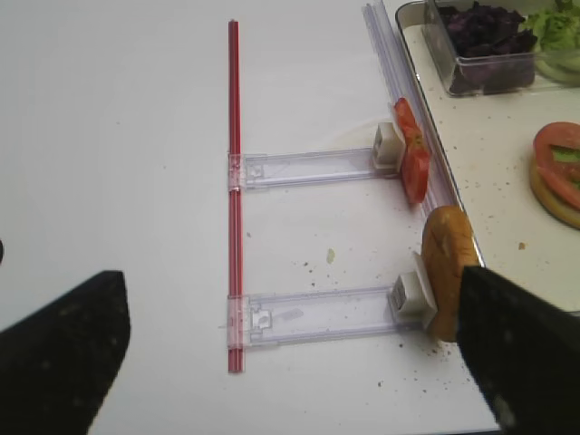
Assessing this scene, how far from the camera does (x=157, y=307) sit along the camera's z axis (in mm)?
340

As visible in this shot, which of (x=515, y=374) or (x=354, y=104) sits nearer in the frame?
(x=515, y=374)

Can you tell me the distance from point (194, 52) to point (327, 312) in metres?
0.333

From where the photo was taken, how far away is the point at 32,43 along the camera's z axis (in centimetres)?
52.2

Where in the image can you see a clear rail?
(308,167)

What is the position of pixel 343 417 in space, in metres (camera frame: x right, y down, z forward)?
(0.034, 0.145, 0.295)

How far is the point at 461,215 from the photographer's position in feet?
0.908

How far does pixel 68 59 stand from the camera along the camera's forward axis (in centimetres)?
50.5

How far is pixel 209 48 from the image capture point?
509mm

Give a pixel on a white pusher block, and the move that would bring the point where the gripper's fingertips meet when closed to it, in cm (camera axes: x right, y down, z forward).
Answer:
[410,294], offset (7.8, 3.7, 17.3)

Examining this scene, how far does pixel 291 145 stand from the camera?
0.425 metres

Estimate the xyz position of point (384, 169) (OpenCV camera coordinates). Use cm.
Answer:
(8.4, -2.5, 39.9)

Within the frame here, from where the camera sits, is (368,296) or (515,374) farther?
(368,296)

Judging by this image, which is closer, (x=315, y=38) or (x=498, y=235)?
(x=498, y=235)

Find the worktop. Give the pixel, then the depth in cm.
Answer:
[119, 136], 43.9 cm

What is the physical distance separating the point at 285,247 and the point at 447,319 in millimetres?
139

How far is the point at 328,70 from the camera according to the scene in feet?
1.580

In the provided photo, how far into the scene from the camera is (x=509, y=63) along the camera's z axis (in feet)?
1.406

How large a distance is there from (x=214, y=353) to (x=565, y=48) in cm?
44.3

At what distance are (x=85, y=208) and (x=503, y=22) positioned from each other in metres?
0.453
